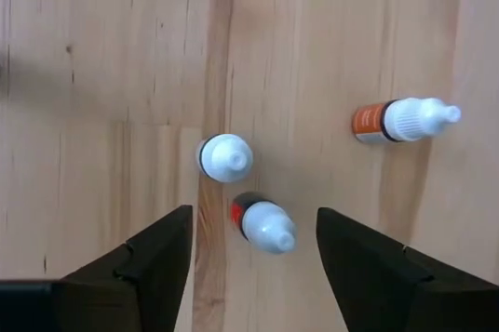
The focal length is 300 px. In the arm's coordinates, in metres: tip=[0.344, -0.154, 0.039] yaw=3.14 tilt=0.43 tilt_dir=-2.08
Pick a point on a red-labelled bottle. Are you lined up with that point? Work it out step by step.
Red-labelled bottle: pixel (261, 221)
Going straight down, the gripper lands at: (261, 223)
Error right in the picture ~ -0.001 m
Error up in the picture ~ 0.001 m
Picture right, in the arm's axes = (cos(yaw), sin(yaw)) = (cos(3.14), sin(3.14)) = (-1.000, 0.002)
Picture up, in the arm's axes = (-sin(yaw), cos(yaw)) = (-0.002, -1.000)
Move = error right * picture right + error up * picture up = -0.001 * (-1.000, 0.002) + 0.001 * (-0.002, -1.000) = (0.001, -0.001) m
New position = tip + move = (0.344, -0.154) + (0.001, -0.001) = (0.345, -0.155) m
Distance to move = sqrt(0.001**2 + (-0.001)**2) = 0.001 m
Lined up (within 0.02 m)? 0.001 < 0.02, so yes
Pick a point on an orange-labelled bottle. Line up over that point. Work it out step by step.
Orange-labelled bottle: pixel (403, 119)
Going straight down, the gripper lands at: (261, 223)
Error right in the picture ~ 0.059 m
Error up in the picture ~ 0.039 m
Picture right, in the arm's axes = (cos(yaw), sin(yaw)) = (cos(3.14), sin(3.14)) = (-1.000, 0.002)
Picture up, in the arm's axes = (-sin(yaw), cos(yaw)) = (-0.002, -1.000)
Move = error right * picture right + error up * picture up = 0.059 * (-1.000, 0.002) + 0.039 * (-0.002, -1.000) = (-0.059, -0.039) m
New position = tip + move = (0.344, -0.154) + (-0.059, -0.039) = (0.285, -0.193) m
Distance to move = sqrt((-0.059)**2 + (-0.039)**2) = 0.071 m
Lined up before moving (within 0.02 m)? 0.071 >= 0.02, so no
